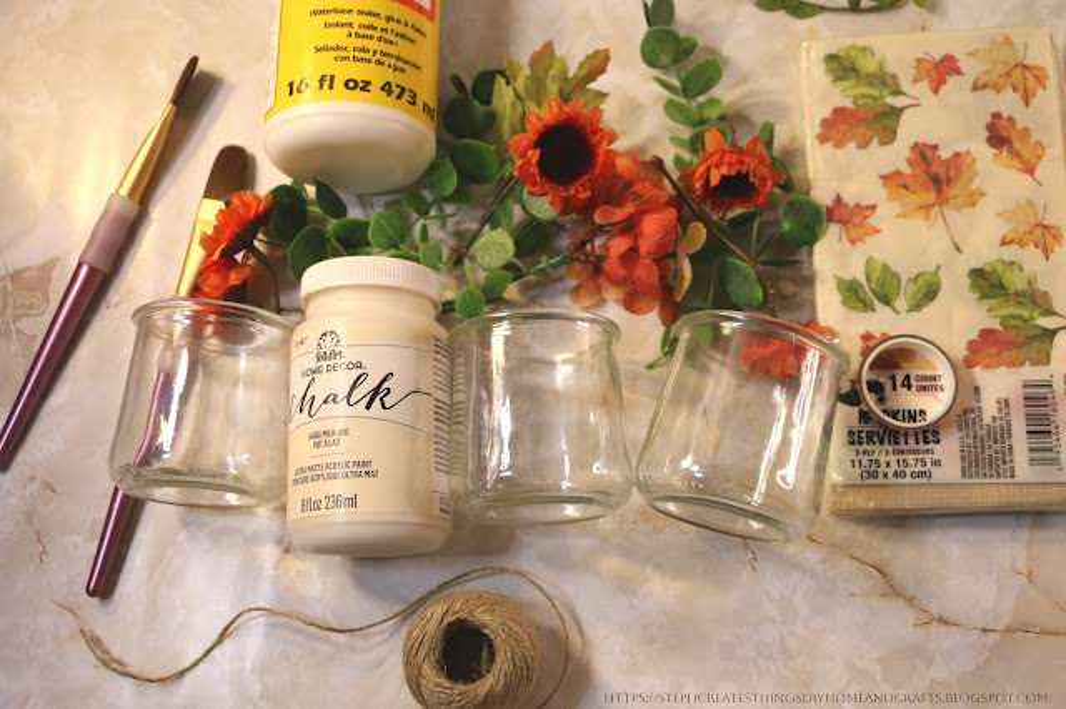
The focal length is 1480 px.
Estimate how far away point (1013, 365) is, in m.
0.571
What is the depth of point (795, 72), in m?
0.616
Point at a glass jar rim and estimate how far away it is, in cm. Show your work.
Location: (535, 315)
Endpoints: (452, 330), (617, 323)
Size in pixels = √((617 − 452)² + (330 − 323)²) = 165 px
Actual size ≈ 6.3 cm
Depth = focal length × actual size / size in pixels = 1480 × 6.3 / 165 = 56.5 cm
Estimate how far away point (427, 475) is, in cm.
54.2
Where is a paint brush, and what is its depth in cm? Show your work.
Location: (162, 391)
Endpoints: (95, 594), (232, 145)
Size in pixels = √((232 − 95)² + (594 − 145)²) = 469 px
Actual size ≈ 19.2 cm
Depth = focal length × actual size / size in pixels = 1480 × 19.2 / 469 = 60.6 cm
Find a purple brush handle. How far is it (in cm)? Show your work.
Location: (124, 500)
Endpoints: (90, 596), (169, 375)
Size in pixels = √((169 − 90)² + (596 − 375)²) = 235 px
Actual size ≈ 9.4 cm
Depth = focal length × actual size / size in pixels = 1480 × 9.4 / 235 = 59.2 cm
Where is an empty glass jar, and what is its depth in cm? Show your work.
Location: (743, 426)
Endpoints: (718, 530), (768, 318)
Size in pixels = √((768 − 718)² + (530 − 318)²) = 218 px
Actual size ≈ 8.0 cm
Depth = focal length × actual size / size in pixels = 1480 × 8.0 / 218 = 54.3 cm
